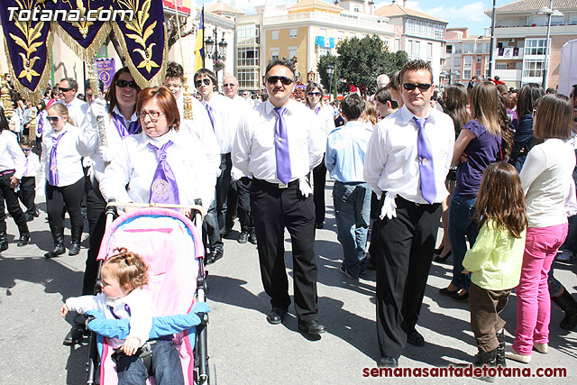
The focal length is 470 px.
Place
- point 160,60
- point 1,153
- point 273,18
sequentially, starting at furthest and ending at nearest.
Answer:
1. point 273,18
2. point 1,153
3. point 160,60

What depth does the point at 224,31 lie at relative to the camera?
65000mm

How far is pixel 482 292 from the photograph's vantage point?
11.6 ft

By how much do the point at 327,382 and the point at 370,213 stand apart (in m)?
2.70

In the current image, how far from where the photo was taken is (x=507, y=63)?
221ft

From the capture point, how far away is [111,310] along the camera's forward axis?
9.70 feet

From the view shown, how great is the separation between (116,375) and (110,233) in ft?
3.20

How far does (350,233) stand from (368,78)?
191 ft

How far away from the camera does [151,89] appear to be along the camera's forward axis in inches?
142

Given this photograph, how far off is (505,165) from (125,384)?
3.00 m

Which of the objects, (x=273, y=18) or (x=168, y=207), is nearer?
(x=168, y=207)

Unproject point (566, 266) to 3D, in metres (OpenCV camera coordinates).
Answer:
(3.55, 0.94, 6.02)

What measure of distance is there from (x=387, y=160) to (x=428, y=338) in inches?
65.4

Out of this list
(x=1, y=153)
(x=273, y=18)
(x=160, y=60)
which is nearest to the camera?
(x=160, y=60)

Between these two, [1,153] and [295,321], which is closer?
[295,321]

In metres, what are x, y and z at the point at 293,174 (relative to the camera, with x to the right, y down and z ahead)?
(0.04, -0.16, 4.10)

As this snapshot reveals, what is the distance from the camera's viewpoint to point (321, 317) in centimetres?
452

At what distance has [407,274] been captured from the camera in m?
3.86

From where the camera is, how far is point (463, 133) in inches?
174

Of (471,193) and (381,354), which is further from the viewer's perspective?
(471,193)

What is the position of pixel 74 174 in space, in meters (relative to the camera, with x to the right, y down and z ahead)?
(-2.84, -0.24, 6.24)

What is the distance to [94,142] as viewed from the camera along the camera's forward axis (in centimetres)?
388

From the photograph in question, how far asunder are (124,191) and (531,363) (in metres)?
3.47
